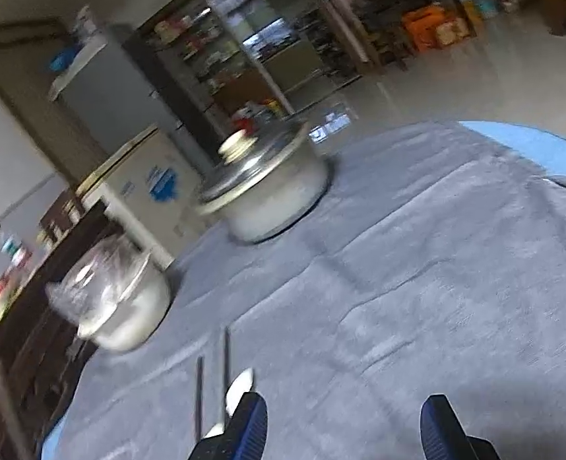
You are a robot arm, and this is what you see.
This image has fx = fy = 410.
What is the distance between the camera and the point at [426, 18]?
3.59m
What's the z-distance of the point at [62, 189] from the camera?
2.43m
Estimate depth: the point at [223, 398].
0.37m
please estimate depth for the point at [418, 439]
0.21m
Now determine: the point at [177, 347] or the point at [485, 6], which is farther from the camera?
the point at [485, 6]
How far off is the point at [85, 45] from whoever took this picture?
2.60m
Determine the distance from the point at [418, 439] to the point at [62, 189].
2.74m
